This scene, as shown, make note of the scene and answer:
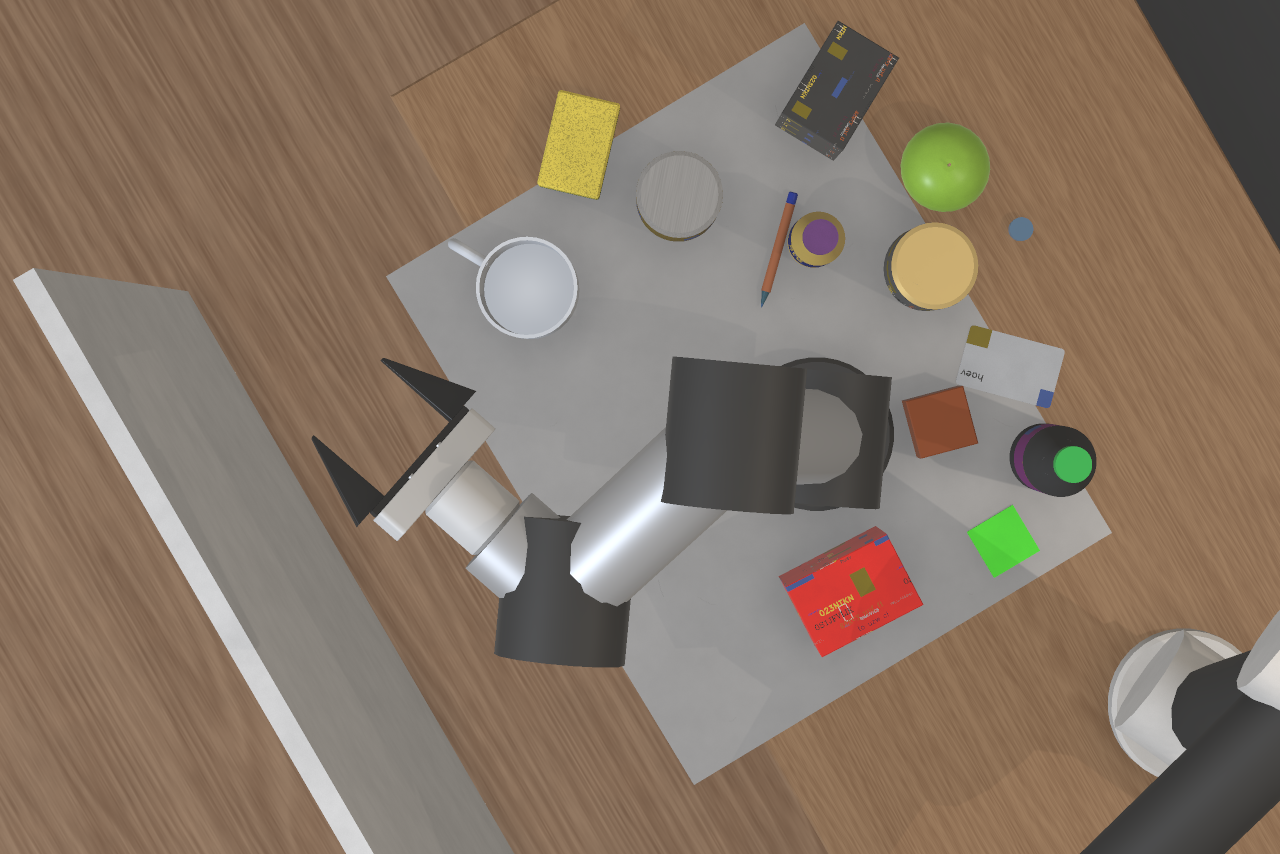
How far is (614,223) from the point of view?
10.796ft

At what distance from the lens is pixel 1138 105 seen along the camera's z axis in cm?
328.9

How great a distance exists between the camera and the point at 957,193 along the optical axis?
3.226 m

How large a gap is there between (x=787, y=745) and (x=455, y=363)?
446 millimetres

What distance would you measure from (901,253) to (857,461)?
8.01 inches

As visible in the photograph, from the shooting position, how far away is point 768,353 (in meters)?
3.293

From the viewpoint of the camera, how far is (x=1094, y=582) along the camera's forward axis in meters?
3.297

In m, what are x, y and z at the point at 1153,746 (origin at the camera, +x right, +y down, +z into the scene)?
(0.434, 0.270, 3.164)

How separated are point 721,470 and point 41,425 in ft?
5.245

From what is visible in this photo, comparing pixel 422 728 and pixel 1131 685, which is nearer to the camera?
pixel 1131 685

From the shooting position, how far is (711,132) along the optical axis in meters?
3.289

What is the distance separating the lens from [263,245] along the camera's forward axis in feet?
13.794

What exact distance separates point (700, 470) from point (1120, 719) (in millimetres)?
577

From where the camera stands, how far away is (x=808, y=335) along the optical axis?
10.802ft

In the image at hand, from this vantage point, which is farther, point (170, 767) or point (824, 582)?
point (170, 767)

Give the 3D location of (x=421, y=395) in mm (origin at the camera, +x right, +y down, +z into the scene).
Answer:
(-171, -25, 2933)
